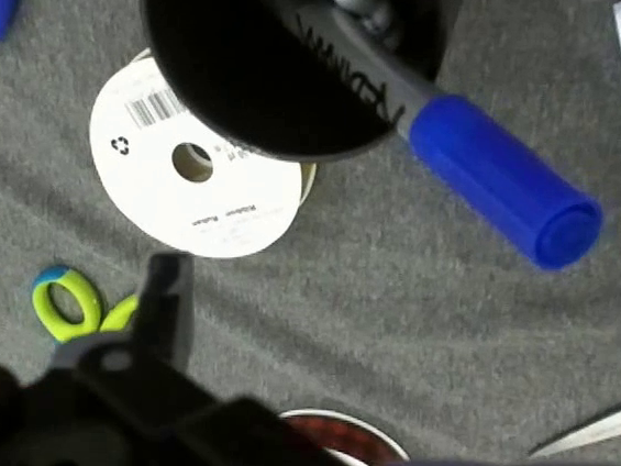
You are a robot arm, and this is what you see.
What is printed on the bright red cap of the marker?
The marker's cap is blue, not red, and no print is visible on it.
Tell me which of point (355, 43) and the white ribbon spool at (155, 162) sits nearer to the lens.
point (355, 43)
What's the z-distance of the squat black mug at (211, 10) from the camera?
roughly 24.1 cm
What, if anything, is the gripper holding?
The gripper does not appear to be holding anything.
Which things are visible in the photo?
The photo shows a dark round container with a capped marker in it, a white spool with a barcode, green and blue looped handles, part of a spool with a red and black pattern, a pale pointed object, a bit of a blue object at the edge, and part of a black gripper, all over grey fabric.
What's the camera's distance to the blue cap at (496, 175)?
roughly 16.0 cm
